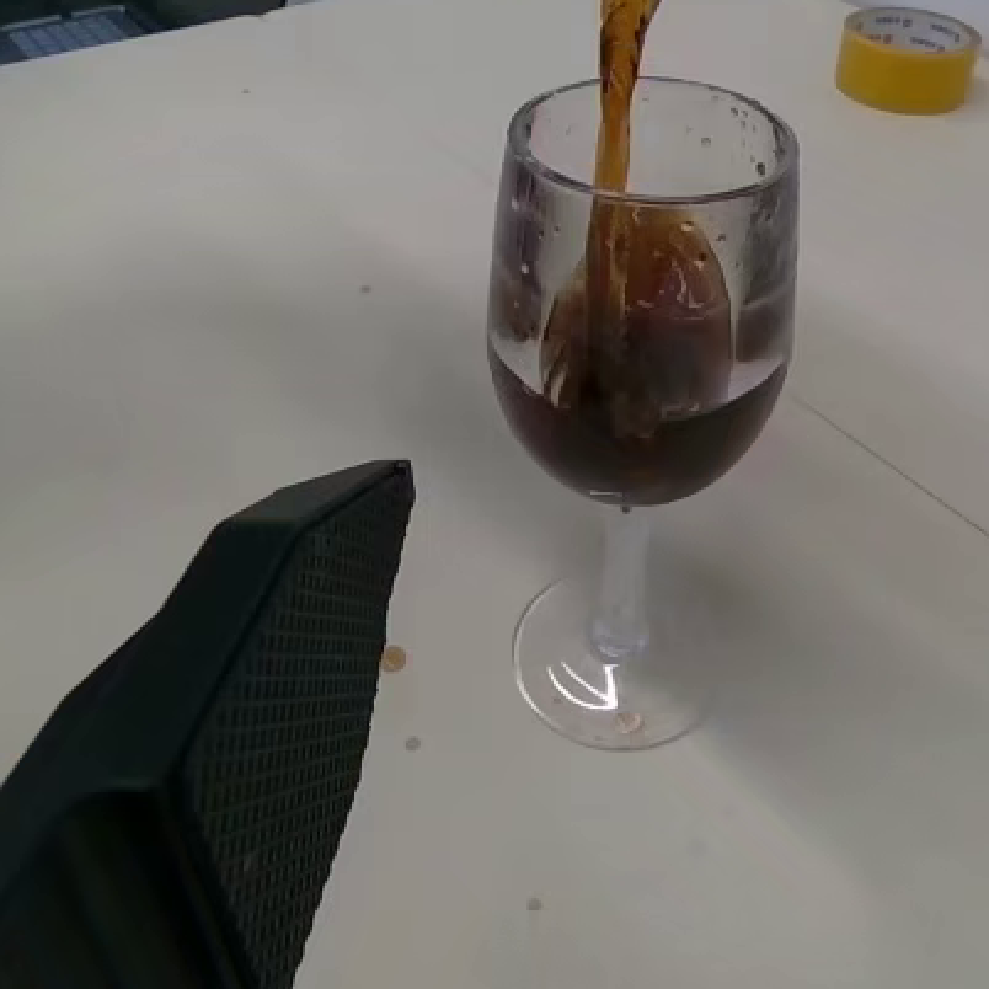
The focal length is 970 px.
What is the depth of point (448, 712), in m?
0.284
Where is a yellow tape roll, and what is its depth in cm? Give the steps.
Location: (904, 57)
Edge pixels: (839, 44), (972, 78)
Apparent size = √((972 - 839)² + (78 - 44)²) = 137 px
Physical size ≈ 9.0 cm
Distance = focal length · physical size / apparent size = 970 · 9.0 / 137 = 63.7 cm
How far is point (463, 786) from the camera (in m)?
0.267
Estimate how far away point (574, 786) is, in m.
0.269
